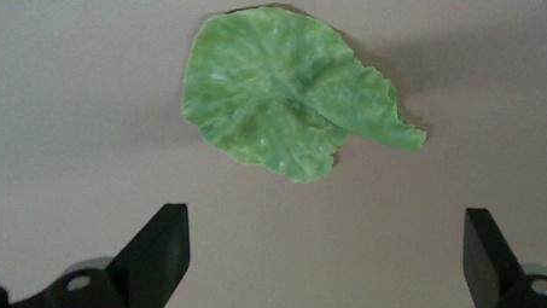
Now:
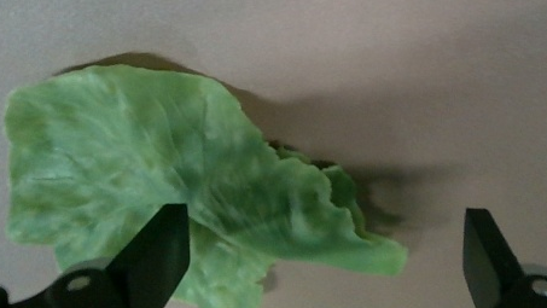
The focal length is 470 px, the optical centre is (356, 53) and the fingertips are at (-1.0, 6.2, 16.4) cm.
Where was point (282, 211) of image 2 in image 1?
[358, 101]
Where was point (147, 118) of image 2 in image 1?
[285, 41]
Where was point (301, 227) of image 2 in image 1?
[367, 112]
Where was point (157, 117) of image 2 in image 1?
[291, 41]
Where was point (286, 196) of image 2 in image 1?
[362, 91]
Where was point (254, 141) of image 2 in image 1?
[347, 57]
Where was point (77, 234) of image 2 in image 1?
[220, 117]
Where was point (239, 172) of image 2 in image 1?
[336, 75]
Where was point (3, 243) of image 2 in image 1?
[177, 117]
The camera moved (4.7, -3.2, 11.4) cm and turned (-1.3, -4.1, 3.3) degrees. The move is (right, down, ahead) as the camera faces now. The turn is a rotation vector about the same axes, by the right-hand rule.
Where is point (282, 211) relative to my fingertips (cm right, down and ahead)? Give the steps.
Match in image 1: (358, 101)
Lens distortion: small
With the camera's turn undone = (358, 101) rotated by (1.3, 4.1, -3.3) degrees = (394, 89)
Disparity in y = 89 - 211 = -122 px
Pixels from centre = 89 - 53 = 36 px
Depth = (focal length × move down - pixels from centre × move ahead) / disparity = (470 × (-3.2) - 36 × 11.4) / (-122) = (-1504 - 410.4) / (-122) = -1914.4 / (-122) = 15.7 cm
Right of the camera = (x - centre x) × depth / focal length = (282 - 356) × 15.7 / 470 = -2.5 cm
Down from the camera = (y - centre y) × depth / focal length = (211 - 53) × 15.7 / 470 = 5.3 cm
Offset = (right, down, depth) - fingertips = (-2.5, 5.3, 15.7) - (-1.0, 6.2, 16.4) = (-1.5, -0.9, -0.7) cm
Is that point where the fingertips would close? maybe
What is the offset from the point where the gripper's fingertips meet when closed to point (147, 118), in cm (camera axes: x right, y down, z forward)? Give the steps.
Match in image 1: (285, 41)
Lens distortion: small
With the camera's turn undone = (285, 41) rotated by (1.3, 4.1, -3.3) degrees = (318, 34)
Disparity in x = 318 - 147 = 171 px
Pixels from centre = 318 - 356 = -38 px
Depth = (focal length × move right - pixels from centre × move ahead) / disparity = (470 × 4.7 - (-38) × 11.4) / 171 = (2209 - (-433.2)) / 171 = 2642.2 / 171 = 15.5 cm
Right of the camera = (x - centre x) × depth / focal length = (147 - 356) × 15.5 / 470 = -6.9 cm
Down from the camera = (y - centre y) × depth / focal length = (118 - 53) × 15.5 / 470 = 2.1 cm
Offset = (right, down, depth) - fingertips = (-6.9, 2.1, 15.5) - (-1.0, 6.2, 16.4) = (-5.9, -4.1, -0.9) cm
Is that point where the fingertips would close? no
